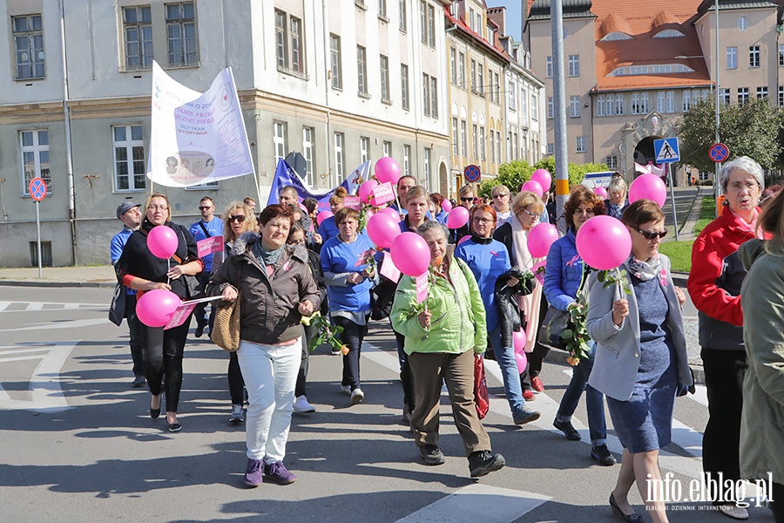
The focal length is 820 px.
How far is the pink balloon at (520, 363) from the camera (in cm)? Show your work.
Edges: (517, 351), (522, 373)
Physical size: about 19.6 cm
Size in pixels = sqrt((522 - 517)^2 + (373 - 351)^2) = 23 px
Distance = focal length * physical size / size in pixels = 820 * 19.6 / 23 = 698.8 cm
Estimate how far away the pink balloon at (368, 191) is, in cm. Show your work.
Edges: (372, 179), (361, 201)
Physical size: about 33.0 cm
Size in pixels = sqrt((372 - 361)^2 + (201 - 179)^2) = 25 px
Distance = focal length * physical size / size in pixels = 820 * 33.0 / 25 = 1082.4 cm
